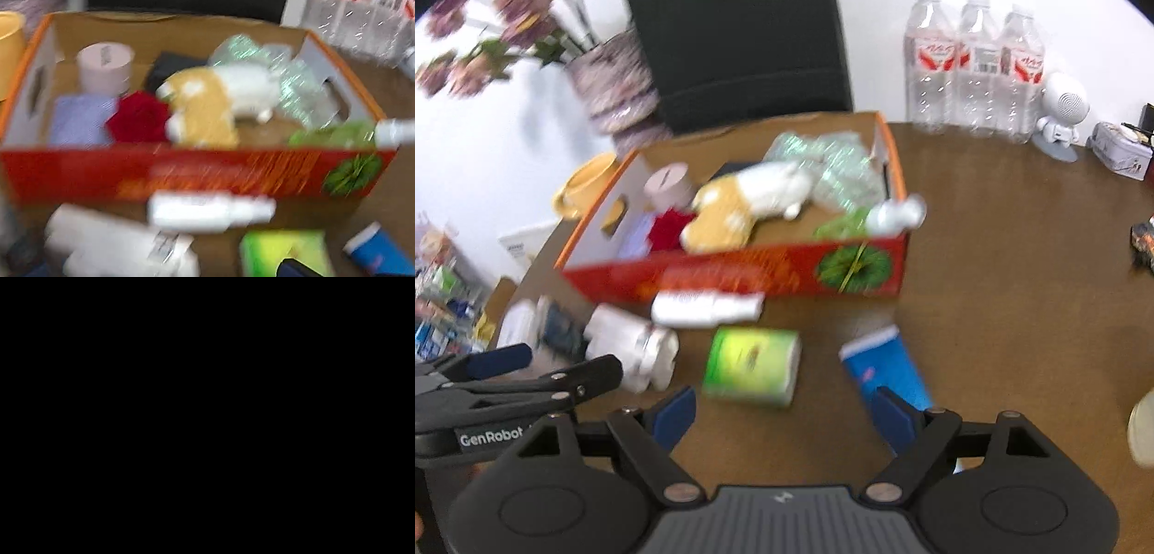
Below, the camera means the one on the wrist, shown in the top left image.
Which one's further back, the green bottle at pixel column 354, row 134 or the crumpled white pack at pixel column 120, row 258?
The green bottle.
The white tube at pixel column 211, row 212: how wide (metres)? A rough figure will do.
About 0.03 m.
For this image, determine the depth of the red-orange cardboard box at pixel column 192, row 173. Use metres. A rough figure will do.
About 0.26 m.
